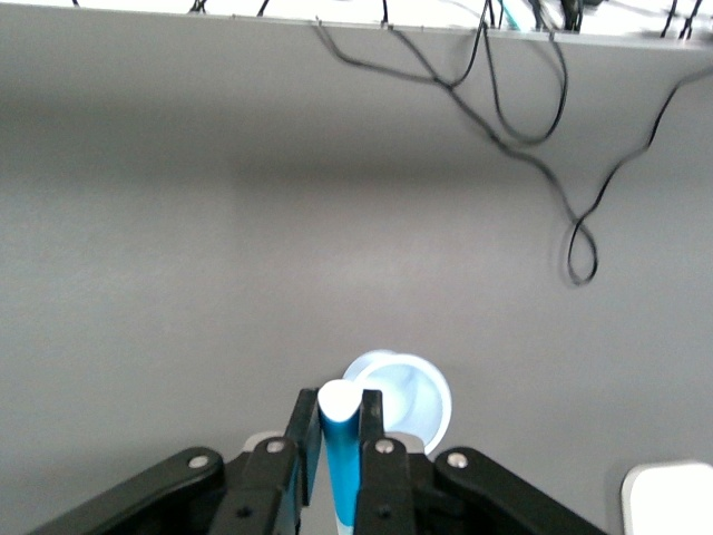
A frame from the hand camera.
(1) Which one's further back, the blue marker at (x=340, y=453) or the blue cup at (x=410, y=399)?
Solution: The blue cup.
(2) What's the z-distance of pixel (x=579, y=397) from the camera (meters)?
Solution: Roughly 0.495 meters.
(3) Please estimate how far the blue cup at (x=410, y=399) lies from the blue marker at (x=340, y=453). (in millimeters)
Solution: Roughly 326 millimeters.
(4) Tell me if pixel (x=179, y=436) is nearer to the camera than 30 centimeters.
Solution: No.
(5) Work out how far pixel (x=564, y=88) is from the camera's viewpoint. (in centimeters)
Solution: Roughly 53.8 centimeters.
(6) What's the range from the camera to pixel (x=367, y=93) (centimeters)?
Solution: Roughly 49.7 centimeters.
